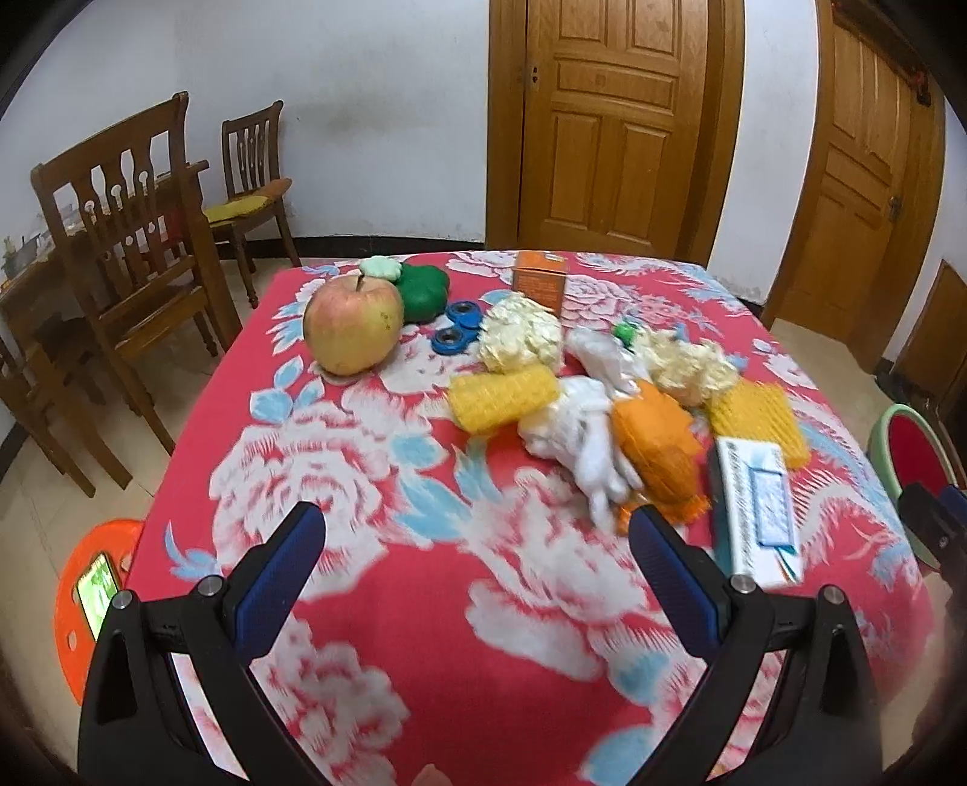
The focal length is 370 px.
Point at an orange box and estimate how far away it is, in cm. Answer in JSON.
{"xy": [538, 271], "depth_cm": 27.7}
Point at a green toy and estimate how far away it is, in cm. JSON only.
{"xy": [424, 285], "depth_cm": 31.1}
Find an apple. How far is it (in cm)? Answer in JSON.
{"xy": [354, 315], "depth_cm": 22.2}
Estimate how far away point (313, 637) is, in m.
0.13
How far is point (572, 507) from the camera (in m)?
0.19
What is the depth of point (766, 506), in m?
0.15
